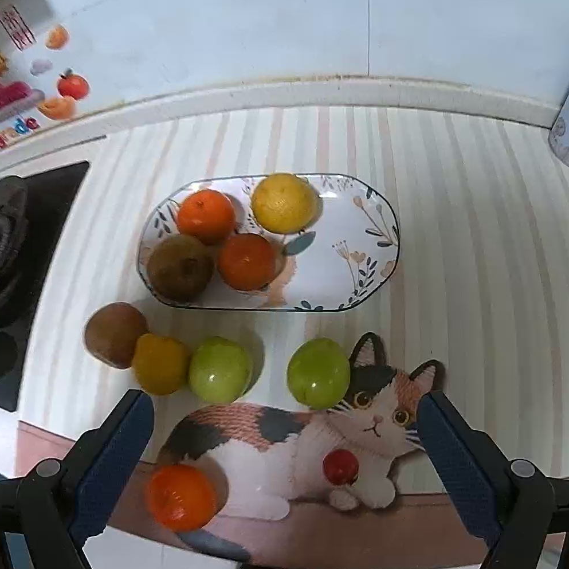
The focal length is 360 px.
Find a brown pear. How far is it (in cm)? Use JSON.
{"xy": [180, 269], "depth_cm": 31.1}
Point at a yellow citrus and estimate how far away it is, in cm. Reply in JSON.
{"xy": [284, 202], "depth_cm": 32.2}
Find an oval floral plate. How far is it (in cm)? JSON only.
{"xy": [355, 263], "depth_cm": 34.6}
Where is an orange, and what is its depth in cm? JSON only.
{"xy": [180, 497], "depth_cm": 25.2}
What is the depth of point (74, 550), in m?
0.044
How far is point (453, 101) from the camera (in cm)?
40.0
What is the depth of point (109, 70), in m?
0.393
